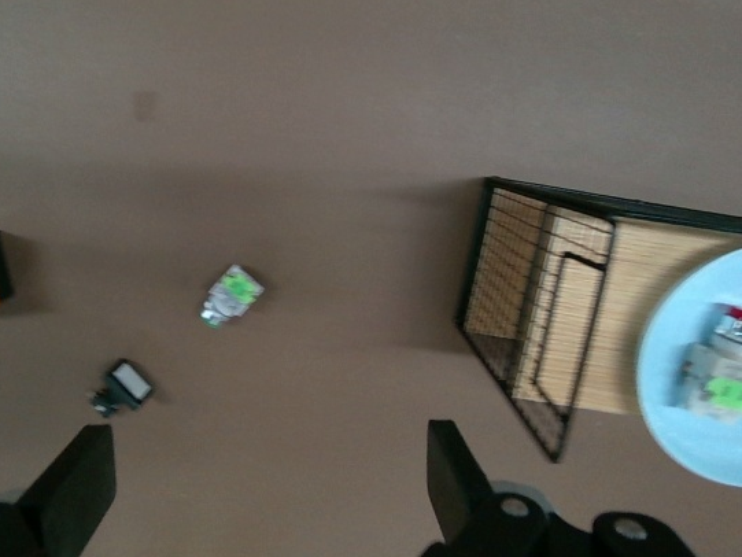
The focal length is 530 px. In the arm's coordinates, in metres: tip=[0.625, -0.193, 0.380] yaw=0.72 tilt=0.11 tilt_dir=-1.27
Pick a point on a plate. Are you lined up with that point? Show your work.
Plate: pixel (704, 443)
Going straight down, the gripper lands at: (314, 222)
Error right in the picture ≈ 0.311 m
Error up in the picture ≈ -0.157 m
Picture right, in the arm's axes = (cos(yaw), sin(yaw)) = (cos(0.72), sin(0.72)) = (0.752, 0.659)
Picture up, in the arm's axes = (-sin(yaw), cos(yaw)) = (-0.659, 0.752)
Move = error right · picture right + error up · picture up = 0.311 · (0.752, 0.659) + (-0.157) · (-0.659, 0.752) = (0.337, 0.087) m
New position = tip + move = (0.625, -0.193) + (0.337, 0.087) = (0.962, -0.106) m
Distance to move = √(0.337² + 0.087²) = 0.348 m
Lined up (within 0.02 m)? 0.348 ≥ 0.02, so no
